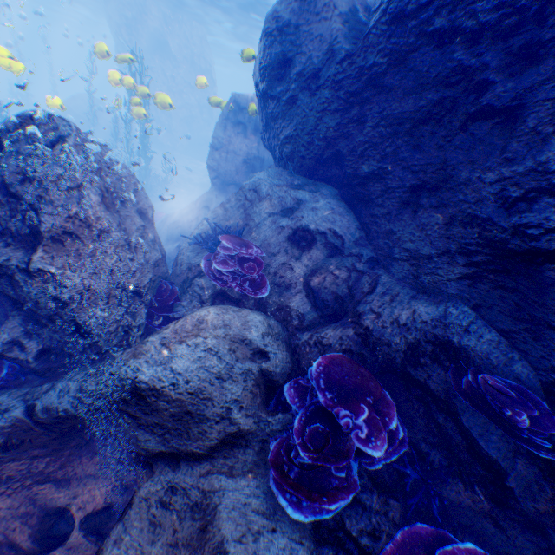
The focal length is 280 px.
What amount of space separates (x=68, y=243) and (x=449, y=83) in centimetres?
534

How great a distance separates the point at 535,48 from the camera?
301cm

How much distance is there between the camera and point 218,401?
3.06 meters

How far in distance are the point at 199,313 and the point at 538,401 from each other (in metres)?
3.99

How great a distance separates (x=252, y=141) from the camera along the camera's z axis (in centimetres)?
1075

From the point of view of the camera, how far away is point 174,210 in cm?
2011

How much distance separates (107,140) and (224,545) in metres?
36.4

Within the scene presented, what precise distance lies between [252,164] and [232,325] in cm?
873

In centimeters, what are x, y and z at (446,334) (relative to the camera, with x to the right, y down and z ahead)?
(215, 72, 354)

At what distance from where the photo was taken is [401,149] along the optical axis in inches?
170

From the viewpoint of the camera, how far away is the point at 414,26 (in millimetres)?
3596

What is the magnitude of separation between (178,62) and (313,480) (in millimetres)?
37128

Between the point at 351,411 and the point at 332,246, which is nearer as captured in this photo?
the point at 351,411

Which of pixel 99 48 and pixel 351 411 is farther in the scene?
pixel 99 48

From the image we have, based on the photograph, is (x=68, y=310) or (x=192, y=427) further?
(x=68, y=310)

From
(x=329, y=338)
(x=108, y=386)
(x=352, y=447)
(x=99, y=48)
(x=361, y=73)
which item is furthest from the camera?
(x=99, y=48)

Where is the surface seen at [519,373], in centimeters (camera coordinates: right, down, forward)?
(276, 109, 316)

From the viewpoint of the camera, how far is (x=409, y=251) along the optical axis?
4.26 m

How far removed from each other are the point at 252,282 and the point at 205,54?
119 feet

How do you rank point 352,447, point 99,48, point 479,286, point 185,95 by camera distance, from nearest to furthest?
1. point 352,447
2. point 479,286
3. point 99,48
4. point 185,95

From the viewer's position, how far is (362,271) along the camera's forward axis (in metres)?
4.82

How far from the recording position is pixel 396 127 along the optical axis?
4.27 m

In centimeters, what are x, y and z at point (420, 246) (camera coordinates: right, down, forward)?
(211, -46, 410)
